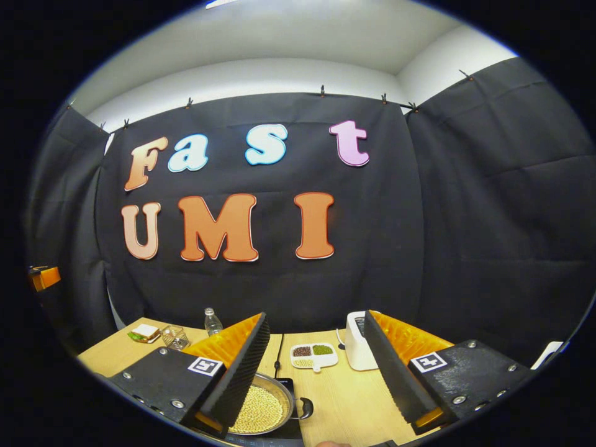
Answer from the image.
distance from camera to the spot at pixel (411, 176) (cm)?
91.2 centimetres or so.
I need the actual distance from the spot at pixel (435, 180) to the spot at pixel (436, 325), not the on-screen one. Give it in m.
Roughly 0.843 metres.
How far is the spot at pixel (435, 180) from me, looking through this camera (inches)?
Maybe 32.1 inches.
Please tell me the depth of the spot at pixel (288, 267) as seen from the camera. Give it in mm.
The depth is 852 millimetres.
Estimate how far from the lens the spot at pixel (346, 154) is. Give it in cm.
Estimated at 89.1 centimetres.
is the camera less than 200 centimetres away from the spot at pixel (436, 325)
yes
